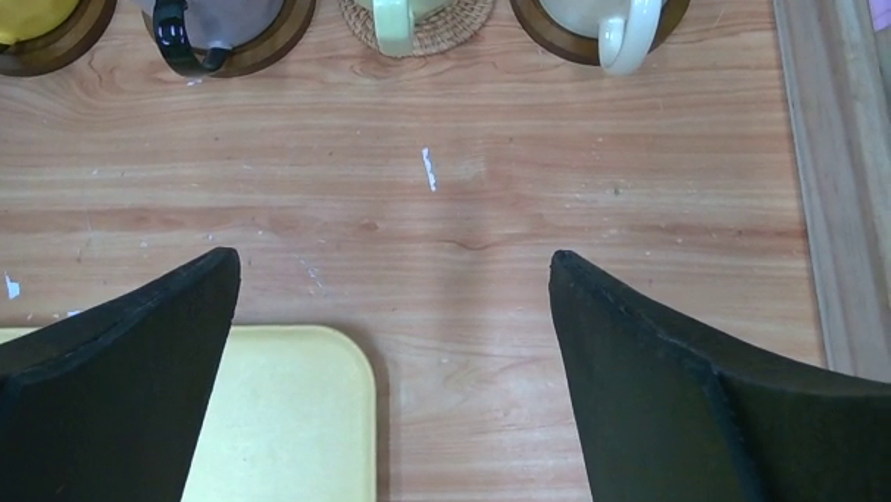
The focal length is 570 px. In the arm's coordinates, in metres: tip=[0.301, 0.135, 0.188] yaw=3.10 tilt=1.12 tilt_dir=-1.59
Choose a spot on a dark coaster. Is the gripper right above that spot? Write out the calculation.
Dark coaster: pixel (575, 47)
Going straight down, the gripper lands at: (420, 305)
Offset right in the image ≈ 0.093 m
Offset up in the image ≈ 0.148 m
Image right, in the arm's axes = (cos(yaw), sin(yaw)) = (cos(3.10), sin(3.10)) = (-0.999, 0.042)
Image up, in the arm's axes = (-sin(yaw), cos(yaw)) = (-0.042, -0.999)
Move = offset right × image right + offset up × image up = 0.093 × (-0.999, 0.042) + 0.148 × (-0.042, -0.999) = (-0.099, -0.144) m
New position = tip + move = (0.301, 0.135) + (-0.099, -0.144) = (0.202, -0.009) m
Distance to move = √((-0.099)² + (-0.144)²) = 0.175 m
Lined up (within 0.02 m)? 0.175 ≥ 0.02, so no
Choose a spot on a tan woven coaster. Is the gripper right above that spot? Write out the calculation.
Tan woven coaster: pixel (457, 21)
Going straight down, the gripper lands at: (420, 305)
Offset right in the image ≈ 0.024 m
Offset up in the image ≈ 0.168 m
Image right, in the arm's axes = (cos(yaw), sin(yaw)) = (cos(3.10), sin(3.10)) = (-0.999, 0.042)
Image up, in the arm's axes = (-sin(yaw), cos(yaw)) = (-0.042, -0.999)
Move = offset right × image right + offset up × image up = 0.024 × (-0.999, 0.042) + 0.168 × (-0.042, -0.999) = (-0.031, -0.167) m
New position = tip + move = (0.301, 0.135) + (-0.031, -0.167) = (0.270, -0.032) m
Distance to move = √((-0.031)² + (-0.167)²) = 0.170 m
Lined up (within 0.02 m)? 0.170 ≥ 0.02, so no
